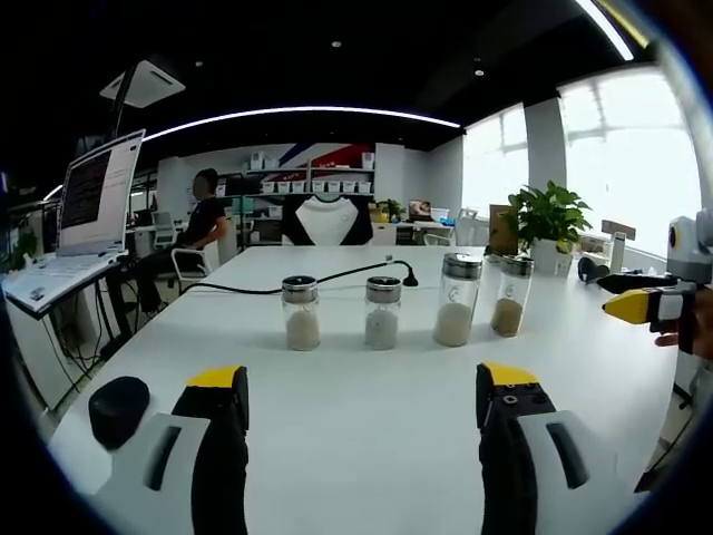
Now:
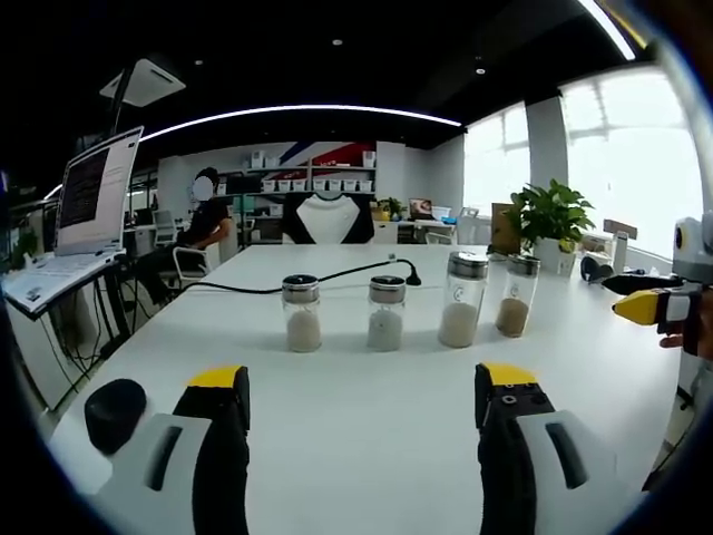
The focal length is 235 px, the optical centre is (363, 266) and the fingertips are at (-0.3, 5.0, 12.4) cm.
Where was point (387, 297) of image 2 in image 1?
[383, 297]
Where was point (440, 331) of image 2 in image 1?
[435, 330]
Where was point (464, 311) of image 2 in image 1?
[458, 311]
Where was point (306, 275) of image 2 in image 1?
[305, 276]
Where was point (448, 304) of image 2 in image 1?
[443, 304]
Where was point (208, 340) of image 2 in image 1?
[209, 340]
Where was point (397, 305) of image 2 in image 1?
[393, 305]
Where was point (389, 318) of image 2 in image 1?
[385, 317]
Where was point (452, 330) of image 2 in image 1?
[447, 329]
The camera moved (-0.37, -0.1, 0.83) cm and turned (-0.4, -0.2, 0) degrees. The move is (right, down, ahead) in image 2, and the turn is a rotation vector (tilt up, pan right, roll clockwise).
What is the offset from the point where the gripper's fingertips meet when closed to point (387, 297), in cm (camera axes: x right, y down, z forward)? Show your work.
In image 1: (383, 297)
Lens distortion: small
Corrected for the turn = (383, 297) rotated by (0.4, 0.2, 0) degrees = (384, 295)
Parallax in x = 384 - 387 = -3 px, too small to triangulate
Estimated depth ≈ 27.2 cm
Right of the camera = (x - centre x) × depth / focal length = (387 - 363) × 27.2 / 235 = 2.8 cm
Down from the camera = (y - centre y) × depth / focal length = (297 - 266) × 27.2 / 235 = 3.6 cm
Offset = (right, down, depth) - fingertips = (2.8, 3.6, 27.2) - (-0.3, 5.0, 12.4) = (3.1, -1.4, 14.8) cm
Between the fingers? no
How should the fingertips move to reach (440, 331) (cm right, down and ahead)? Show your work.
In image 1: (435, 330)
Lens distortion: small
Corrected for the turn = (435, 330) rotated by (0.4, 0.2, 0) degrees = (436, 328)
Parallax in x = 436 - 440 = -4 px, too small to triangulate
Estimated depth ≈ 31.1 cm
Right of the camera ≈ 10.9 cm
Down from the camera ≈ 9.3 cm
Offset = (right, down, depth) - fingertips = (10.9, 9.3, 31.1) - (-0.3, 5.0, 12.4) = (11.2, 4.3, 18.7) cm
Between the fingers? no
